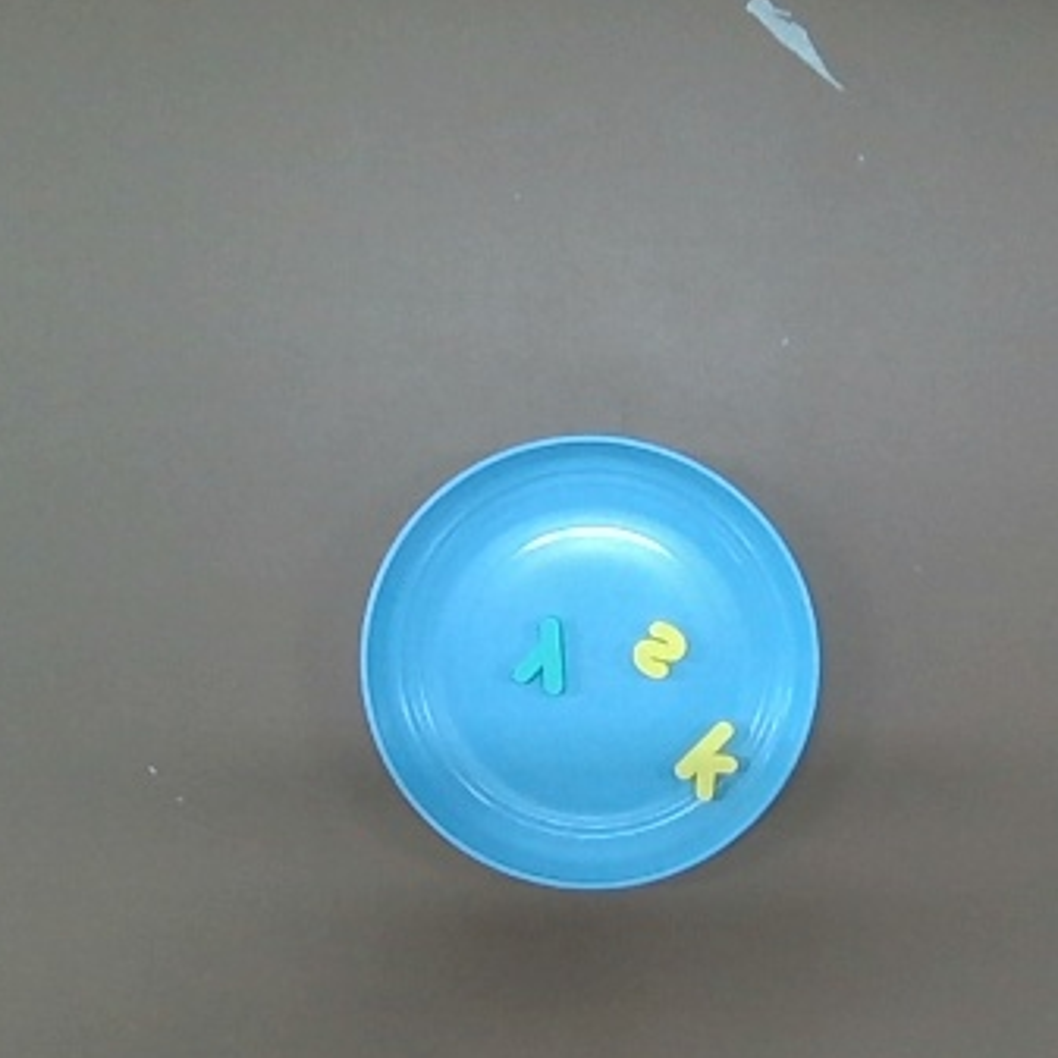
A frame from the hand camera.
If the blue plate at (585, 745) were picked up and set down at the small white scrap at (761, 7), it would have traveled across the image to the right.
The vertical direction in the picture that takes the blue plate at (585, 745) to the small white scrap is up.
